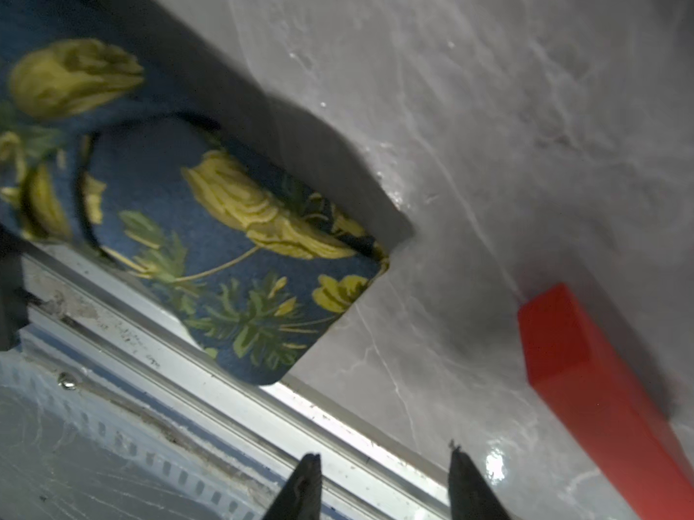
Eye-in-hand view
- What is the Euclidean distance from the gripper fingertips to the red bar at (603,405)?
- About 2.4 inches.
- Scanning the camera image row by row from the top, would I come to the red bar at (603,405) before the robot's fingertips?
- Yes.
